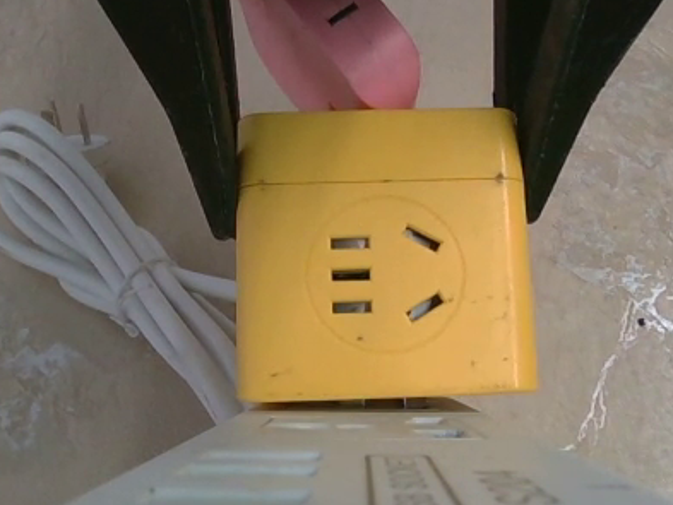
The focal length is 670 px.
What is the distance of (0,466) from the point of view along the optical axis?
0.240 m

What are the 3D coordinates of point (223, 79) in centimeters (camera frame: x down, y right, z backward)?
(-3.2, -2.1, -12.7)

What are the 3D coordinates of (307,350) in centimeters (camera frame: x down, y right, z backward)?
(1.9, -0.6, -12.9)

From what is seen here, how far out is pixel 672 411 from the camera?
0.224 meters

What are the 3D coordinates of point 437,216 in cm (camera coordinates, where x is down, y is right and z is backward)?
(-0.7, 2.0, -13.3)

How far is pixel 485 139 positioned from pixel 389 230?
1.07 inches

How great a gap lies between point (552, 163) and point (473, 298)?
0.033m

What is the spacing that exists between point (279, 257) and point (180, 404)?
5.25 inches

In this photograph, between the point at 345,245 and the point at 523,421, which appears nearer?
the point at 345,245

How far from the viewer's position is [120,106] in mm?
321

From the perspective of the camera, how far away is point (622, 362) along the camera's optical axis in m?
0.234

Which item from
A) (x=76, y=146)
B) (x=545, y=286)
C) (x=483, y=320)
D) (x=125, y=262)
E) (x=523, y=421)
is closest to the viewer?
(x=483, y=320)

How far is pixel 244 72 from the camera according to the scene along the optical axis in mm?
324

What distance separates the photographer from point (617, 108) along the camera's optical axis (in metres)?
0.290

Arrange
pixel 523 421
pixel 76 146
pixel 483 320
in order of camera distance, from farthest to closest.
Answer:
pixel 76 146 > pixel 523 421 > pixel 483 320

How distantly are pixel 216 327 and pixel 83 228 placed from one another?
0.072 metres

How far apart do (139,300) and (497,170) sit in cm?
17.6

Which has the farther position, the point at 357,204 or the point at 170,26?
the point at 357,204

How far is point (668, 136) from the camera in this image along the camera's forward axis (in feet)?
0.921

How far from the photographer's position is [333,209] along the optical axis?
133mm

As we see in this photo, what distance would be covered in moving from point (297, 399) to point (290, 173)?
0.044 m

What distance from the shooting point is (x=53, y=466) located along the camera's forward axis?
23.8cm

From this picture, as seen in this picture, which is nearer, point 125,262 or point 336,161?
point 336,161
